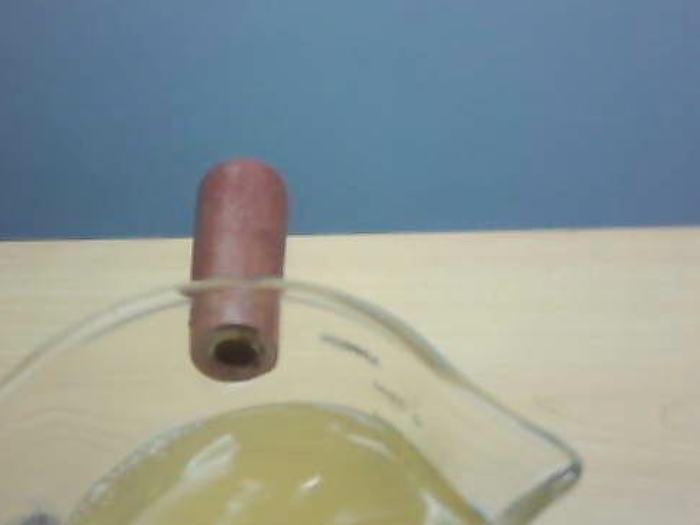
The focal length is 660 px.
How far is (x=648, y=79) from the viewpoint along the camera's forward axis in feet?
1.549

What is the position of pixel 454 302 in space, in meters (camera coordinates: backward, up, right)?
(-0.456, -0.027, 0.072)

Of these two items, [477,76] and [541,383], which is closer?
[541,383]

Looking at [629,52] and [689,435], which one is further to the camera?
[629,52]

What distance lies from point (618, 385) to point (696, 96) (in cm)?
23.0

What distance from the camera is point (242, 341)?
0.099 m

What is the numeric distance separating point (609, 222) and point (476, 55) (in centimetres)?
16.8

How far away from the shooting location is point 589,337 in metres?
0.412

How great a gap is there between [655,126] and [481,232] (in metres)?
0.143

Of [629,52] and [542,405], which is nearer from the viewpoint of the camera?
[542,405]

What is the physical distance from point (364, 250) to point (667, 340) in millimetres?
224

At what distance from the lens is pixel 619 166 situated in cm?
50.0

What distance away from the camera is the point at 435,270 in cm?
49.3

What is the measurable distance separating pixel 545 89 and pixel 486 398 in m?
0.240

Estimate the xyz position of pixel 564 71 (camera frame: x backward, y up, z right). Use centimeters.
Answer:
(-47.4, 13.4, 15.1)

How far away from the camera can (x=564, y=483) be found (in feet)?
1.024

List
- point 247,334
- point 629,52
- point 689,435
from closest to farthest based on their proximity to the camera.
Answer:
point 247,334 → point 689,435 → point 629,52

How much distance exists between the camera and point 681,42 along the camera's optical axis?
460 mm

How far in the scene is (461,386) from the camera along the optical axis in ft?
1.244

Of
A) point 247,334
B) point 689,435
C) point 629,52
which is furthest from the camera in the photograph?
point 629,52

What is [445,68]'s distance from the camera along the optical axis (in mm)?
482

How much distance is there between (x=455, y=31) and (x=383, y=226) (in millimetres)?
164

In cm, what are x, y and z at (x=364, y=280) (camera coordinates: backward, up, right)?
(-49.1, -1.4, 1.1)
